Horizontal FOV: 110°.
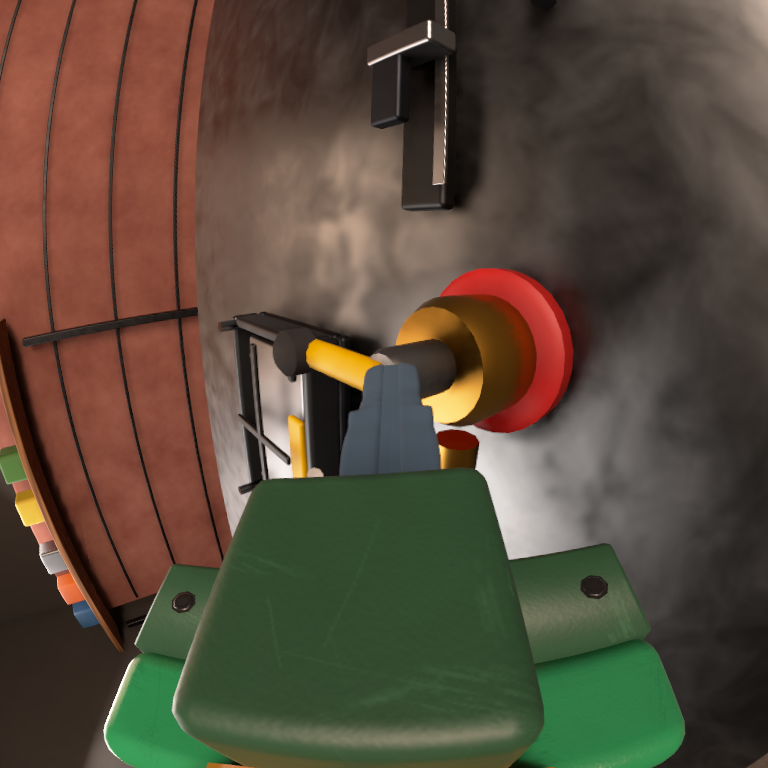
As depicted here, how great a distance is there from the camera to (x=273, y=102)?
0.38m

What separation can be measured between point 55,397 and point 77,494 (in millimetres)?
664

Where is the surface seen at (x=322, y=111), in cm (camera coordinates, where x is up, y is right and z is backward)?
(26.1, -5.9, -31.8)

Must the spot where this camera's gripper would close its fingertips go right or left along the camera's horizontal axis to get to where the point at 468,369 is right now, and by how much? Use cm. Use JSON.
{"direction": "right", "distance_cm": 3.6}

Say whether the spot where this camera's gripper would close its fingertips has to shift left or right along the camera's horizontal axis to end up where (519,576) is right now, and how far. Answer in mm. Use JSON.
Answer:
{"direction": "right", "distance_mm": 18}

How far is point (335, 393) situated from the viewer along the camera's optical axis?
1.166 feet

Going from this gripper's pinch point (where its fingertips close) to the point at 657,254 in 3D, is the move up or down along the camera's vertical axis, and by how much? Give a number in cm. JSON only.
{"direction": "up", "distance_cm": 6.2}

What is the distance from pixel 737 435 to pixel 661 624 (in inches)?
5.09

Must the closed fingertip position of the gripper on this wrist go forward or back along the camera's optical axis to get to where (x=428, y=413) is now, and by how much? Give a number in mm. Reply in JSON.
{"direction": "back", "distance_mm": 43}

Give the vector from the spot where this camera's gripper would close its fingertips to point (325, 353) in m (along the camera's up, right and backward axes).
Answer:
(0.015, -0.033, -0.030)

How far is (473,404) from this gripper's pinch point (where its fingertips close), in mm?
44

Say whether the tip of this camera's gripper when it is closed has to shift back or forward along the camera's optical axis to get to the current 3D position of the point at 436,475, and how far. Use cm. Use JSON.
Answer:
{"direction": "back", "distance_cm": 12.0}

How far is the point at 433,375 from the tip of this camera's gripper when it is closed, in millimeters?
23

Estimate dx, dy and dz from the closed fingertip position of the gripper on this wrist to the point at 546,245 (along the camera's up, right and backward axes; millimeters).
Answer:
(76, 86, -30)

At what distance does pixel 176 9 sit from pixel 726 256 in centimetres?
300.1

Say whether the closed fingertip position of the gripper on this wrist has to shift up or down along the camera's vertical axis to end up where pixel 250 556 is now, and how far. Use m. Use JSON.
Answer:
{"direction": "down", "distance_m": 0.019}

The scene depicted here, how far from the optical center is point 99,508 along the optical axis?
2.08 metres

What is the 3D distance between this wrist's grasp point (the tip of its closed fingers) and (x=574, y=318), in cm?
10.9

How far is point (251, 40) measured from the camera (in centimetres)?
40.1

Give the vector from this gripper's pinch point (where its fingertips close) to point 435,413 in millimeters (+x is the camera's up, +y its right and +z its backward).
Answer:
(-16, 23, -39)
